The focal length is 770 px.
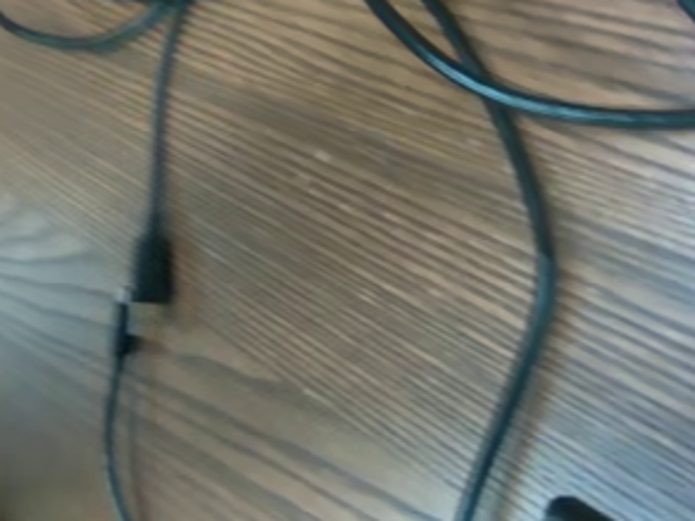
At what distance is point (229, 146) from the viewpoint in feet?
0.93

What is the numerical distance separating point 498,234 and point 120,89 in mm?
180

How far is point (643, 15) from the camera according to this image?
20.1cm

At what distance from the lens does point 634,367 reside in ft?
0.68

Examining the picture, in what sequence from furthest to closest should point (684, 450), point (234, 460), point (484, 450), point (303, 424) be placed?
point (234, 460), point (303, 424), point (484, 450), point (684, 450)

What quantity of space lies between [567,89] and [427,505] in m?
0.13

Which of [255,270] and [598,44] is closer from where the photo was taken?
[598,44]

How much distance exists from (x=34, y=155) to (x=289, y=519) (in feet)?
0.70

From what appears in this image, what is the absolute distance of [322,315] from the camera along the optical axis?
0.865ft

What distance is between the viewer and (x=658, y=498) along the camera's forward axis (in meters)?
0.21

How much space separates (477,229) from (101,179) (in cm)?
17.9

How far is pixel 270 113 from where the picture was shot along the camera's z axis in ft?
0.89

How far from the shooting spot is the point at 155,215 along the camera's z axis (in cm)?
31.0

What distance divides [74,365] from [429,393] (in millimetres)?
187

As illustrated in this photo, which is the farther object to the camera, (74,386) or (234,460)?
(74,386)

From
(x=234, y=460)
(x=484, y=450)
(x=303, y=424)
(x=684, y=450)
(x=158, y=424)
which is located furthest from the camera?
(x=158, y=424)

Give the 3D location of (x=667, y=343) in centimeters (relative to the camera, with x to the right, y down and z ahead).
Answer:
(7.7, 2.0, 20.3)

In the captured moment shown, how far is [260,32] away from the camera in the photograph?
0.27 metres

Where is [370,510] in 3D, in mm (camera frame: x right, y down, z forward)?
(6, 81, 256)

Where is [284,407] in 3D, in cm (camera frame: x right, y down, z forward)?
(-2.3, 5.2, 27.5)

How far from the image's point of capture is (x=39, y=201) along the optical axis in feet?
1.18

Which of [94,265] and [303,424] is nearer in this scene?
[303,424]
